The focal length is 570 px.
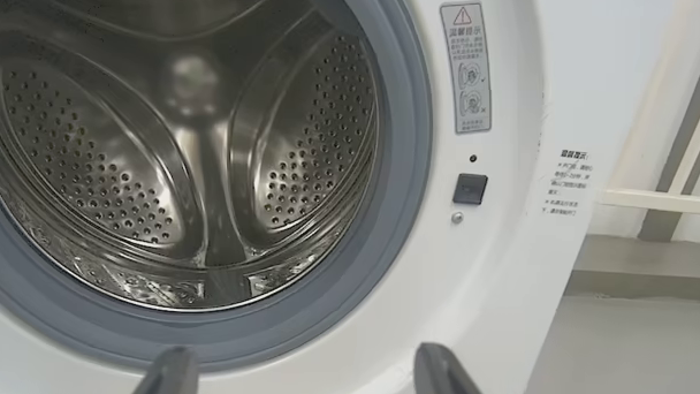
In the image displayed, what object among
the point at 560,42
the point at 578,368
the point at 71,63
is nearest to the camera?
the point at 560,42

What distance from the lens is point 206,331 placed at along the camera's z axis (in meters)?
0.428

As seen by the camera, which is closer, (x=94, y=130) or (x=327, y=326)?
(x=327, y=326)

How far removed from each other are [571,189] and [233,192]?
423 mm

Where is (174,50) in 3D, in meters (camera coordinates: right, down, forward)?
(-0.194, -0.161, 0.630)

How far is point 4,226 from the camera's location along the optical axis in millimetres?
379

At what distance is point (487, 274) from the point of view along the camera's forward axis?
16.60 inches

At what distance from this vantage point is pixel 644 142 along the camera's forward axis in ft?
5.091

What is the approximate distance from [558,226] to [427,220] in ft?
0.306

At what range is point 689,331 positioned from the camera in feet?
4.282

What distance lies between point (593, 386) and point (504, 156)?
801 mm

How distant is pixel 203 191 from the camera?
715 millimetres

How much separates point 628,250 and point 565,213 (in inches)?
54.01

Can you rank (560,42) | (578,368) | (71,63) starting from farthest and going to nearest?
(578,368) → (71,63) → (560,42)

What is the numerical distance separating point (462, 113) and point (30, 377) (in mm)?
361

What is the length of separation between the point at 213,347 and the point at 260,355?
0.121ft

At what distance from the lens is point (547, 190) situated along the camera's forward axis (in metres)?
0.399

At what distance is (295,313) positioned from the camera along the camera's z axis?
1.368ft

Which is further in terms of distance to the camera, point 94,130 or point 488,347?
point 94,130

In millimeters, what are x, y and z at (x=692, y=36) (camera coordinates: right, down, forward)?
(839, -389, 1479)

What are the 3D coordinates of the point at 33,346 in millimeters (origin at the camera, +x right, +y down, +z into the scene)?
(-227, 107, 375)

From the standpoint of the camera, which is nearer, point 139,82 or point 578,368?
point 139,82

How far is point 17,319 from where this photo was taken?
0.369m
